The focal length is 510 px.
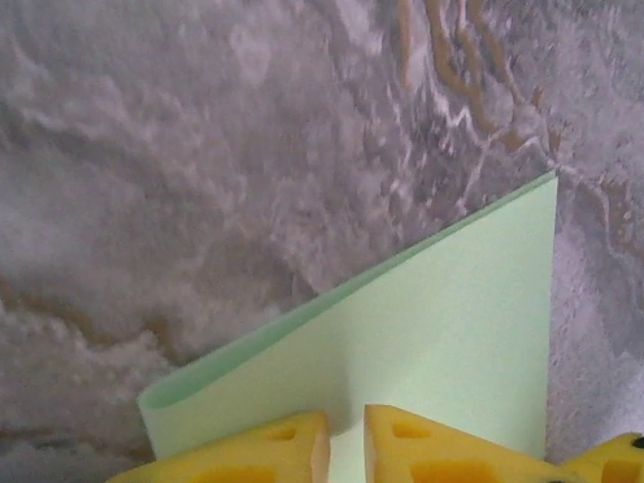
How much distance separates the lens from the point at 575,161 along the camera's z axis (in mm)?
118

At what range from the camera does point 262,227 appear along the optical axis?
7.4cm

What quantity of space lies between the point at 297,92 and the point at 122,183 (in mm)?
27

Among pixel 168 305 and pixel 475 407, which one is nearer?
pixel 168 305

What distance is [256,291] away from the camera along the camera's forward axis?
0.251ft

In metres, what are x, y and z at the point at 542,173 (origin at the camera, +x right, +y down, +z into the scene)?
(0.049, -0.015, 0.111)

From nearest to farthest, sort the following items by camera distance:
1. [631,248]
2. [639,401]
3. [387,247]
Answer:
[387,247]
[631,248]
[639,401]

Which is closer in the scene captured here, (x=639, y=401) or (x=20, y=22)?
(x=20, y=22)

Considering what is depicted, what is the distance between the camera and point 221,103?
6.5cm

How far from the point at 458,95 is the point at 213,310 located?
2.20 inches

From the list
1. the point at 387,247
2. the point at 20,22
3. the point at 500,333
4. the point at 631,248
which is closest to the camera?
the point at 20,22

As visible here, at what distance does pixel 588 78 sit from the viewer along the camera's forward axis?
0.111 meters

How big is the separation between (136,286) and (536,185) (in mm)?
86

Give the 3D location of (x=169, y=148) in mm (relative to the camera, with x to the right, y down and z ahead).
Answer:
(-19, -11, 63)

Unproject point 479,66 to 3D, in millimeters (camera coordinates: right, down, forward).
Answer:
(28, -31, 91)

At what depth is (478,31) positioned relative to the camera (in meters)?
0.088

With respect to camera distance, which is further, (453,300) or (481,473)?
(453,300)

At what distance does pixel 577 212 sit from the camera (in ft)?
0.409

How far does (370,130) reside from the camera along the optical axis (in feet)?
0.264

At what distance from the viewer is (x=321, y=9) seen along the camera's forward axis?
7.0 centimetres

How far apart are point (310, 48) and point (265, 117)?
1.2 centimetres

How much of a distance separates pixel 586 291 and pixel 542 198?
43 millimetres

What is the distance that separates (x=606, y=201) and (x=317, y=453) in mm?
102
